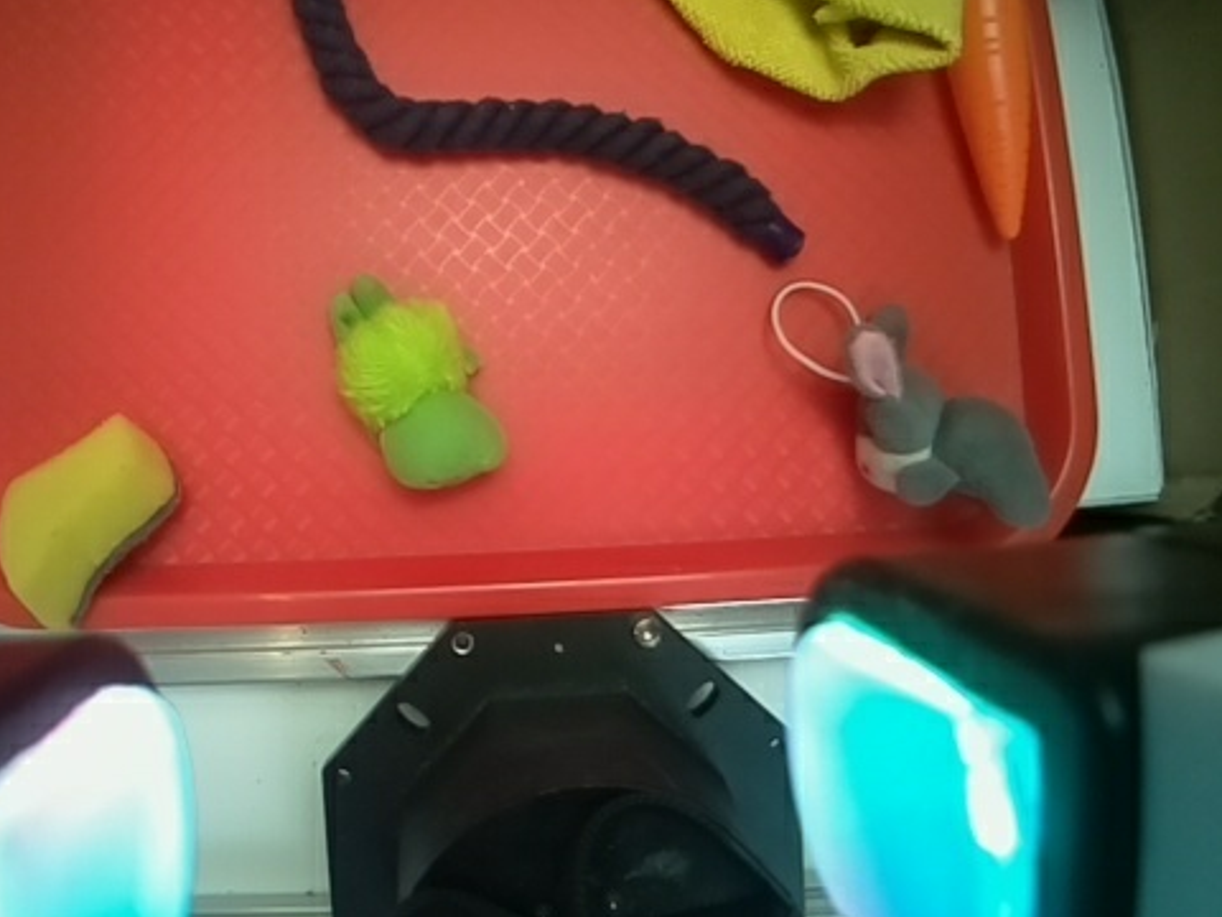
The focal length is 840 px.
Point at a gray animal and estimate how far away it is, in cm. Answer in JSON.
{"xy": [935, 434], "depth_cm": 26.6}
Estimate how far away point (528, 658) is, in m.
0.27
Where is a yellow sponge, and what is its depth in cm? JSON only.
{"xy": [82, 513], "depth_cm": 26.1}
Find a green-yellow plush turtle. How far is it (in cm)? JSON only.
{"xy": [413, 385], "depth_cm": 26.5}
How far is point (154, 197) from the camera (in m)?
0.29
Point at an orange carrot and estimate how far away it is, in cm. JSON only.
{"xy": [991, 72], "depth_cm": 28.7}
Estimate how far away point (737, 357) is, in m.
0.30
